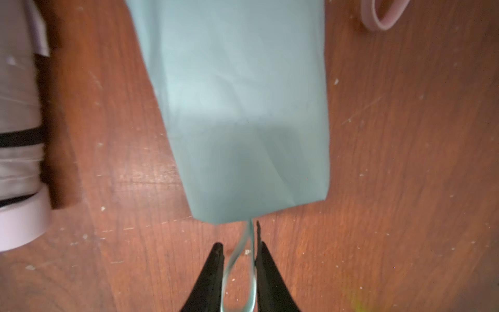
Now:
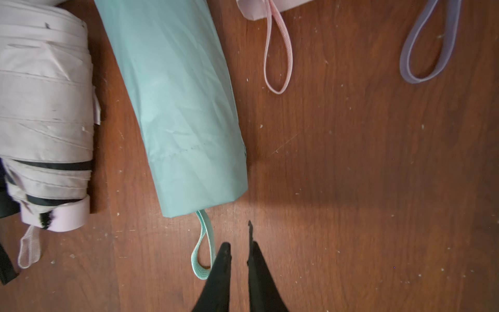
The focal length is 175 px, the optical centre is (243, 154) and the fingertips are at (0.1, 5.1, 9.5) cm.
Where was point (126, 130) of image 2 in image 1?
[104, 73]
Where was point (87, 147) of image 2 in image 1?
[28, 101]
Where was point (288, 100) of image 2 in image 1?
[382, 43]
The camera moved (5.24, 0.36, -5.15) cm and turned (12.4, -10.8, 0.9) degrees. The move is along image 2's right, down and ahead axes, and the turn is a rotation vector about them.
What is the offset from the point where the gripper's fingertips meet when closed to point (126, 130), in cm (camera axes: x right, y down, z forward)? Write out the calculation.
Match in image 1: (104, 73)
Lens distortion: small
Without the rotation = (104, 73) rotated by (-12.4, 10.8, -0.9) degrees = (157, 123)
Shift in x = 157 − 126 = 31 px
Pixels from centre = 157 − 243 = -86 px
Depth = (focal length × move right − pixels from centre × move ahead) / shift = (175 × 5.24 − (-86) × (-5.15)) / 31 = (917 − 442.9) / 31 = 474.1 / 31 = 15.3 cm
Right of the camera ≈ -10.3 cm
Down from the camera ≈ -1.9 cm
From the fingertips = (right, down, depth) − fingertips = (-10.3, -1.9, 15.3) − (0.1, 5.1, 9.5) = (-10.4, -7.0, 5.8) cm
Between the fingers? no
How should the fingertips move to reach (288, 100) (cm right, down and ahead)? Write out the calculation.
Match in image 1: (382, 43)
Lens distortion: small
Without the rotation = (382, 43) rotated by (-12.4, 10.8, -0.9) degrees = (422, 74)
Shift in x = 422 − 288 = 134 px
Pixels from centre = 422 − 243 = 179 px
Depth = (focal length × move right − pixels from centre × move ahead) / shift = (175 × 5.24 − 179 × (-5.15)) / 134 = (917 − (-921.85)) / 134 = 1838.85 / 134 = 13.7 cm
Right of the camera ≈ 3.5 cm
Down from the camera ≈ -4.0 cm
From the fingertips = (right, down, depth) − fingertips = (3.5, -4.0, 13.7) − (0.1, 5.1, 9.5) = (3.4, -9.1, 4.2) cm
Between the fingers? no
